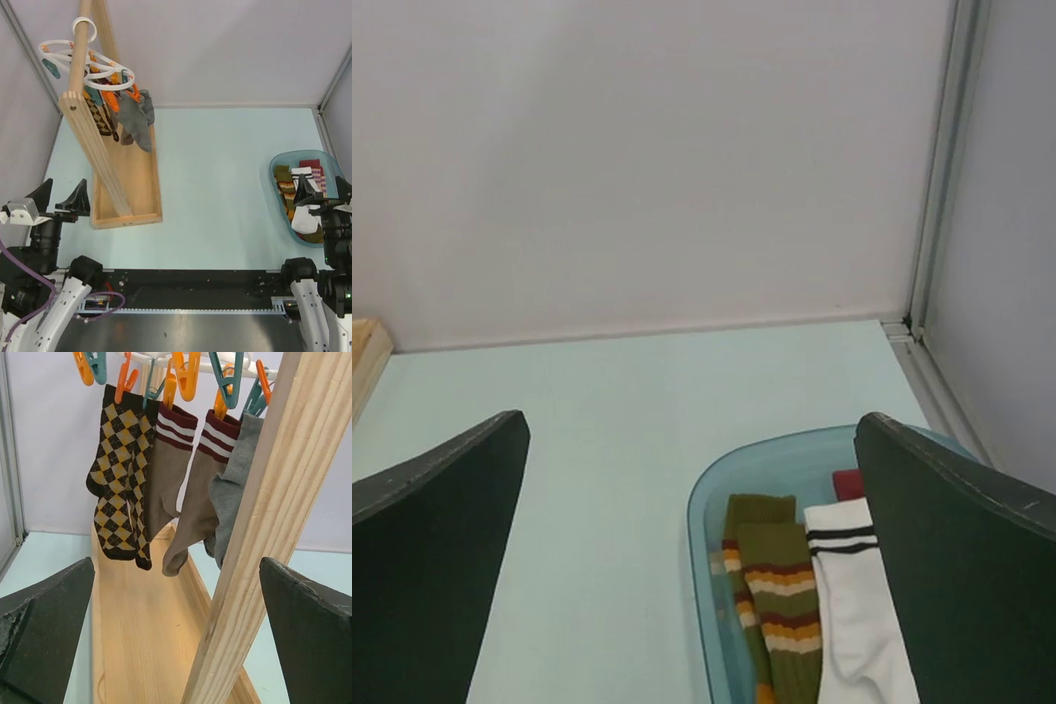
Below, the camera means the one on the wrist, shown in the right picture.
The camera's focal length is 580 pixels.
Operator: Left or right of the claw is the teal bin at x=710, y=587? Tell me briefly.
Robot: Right, I think.
Operator: how much further does the gripper need to advance to be level with the teal bin at x=710, y=587
Measure in m. Tell me briefly.
Robot: Close to 0.048 m.
